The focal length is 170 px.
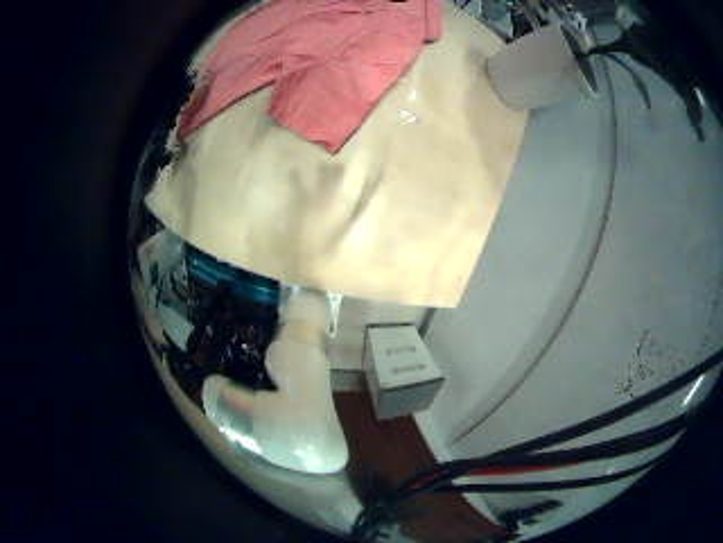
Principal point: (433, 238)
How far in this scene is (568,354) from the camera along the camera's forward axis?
0.458 m

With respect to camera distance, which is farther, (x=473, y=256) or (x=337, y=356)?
(x=337, y=356)

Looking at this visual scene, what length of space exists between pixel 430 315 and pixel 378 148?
1.223 metres

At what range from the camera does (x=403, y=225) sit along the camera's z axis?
12.33 inches

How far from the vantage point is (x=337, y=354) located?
3.714 feet

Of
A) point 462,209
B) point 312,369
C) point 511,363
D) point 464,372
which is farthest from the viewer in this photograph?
point 464,372

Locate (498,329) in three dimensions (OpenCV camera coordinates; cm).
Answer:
(32.0, 44.9, 75.5)

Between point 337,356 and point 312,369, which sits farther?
point 337,356

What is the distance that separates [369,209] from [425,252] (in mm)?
142

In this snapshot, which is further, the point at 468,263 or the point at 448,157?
the point at 468,263

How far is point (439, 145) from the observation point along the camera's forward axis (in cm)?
29.9

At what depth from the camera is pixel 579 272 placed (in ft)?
1.714

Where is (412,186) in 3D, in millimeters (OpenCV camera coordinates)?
(-40, -96, 300)

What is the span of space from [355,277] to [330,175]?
186mm

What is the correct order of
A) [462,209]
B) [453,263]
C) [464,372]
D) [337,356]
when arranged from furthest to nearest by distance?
[337,356] > [464,372] > [453,263] > [462,209]

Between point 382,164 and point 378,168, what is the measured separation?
0.44 inches

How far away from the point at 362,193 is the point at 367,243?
0.289ft

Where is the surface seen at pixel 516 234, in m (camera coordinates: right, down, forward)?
(0.410, -0.025, 0.796)

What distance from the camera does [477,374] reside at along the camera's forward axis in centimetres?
75.8

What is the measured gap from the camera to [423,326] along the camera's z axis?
1264 mm

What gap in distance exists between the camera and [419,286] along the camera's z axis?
1.200ft

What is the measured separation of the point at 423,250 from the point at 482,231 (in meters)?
0.153

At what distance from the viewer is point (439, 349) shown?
3.449 feet
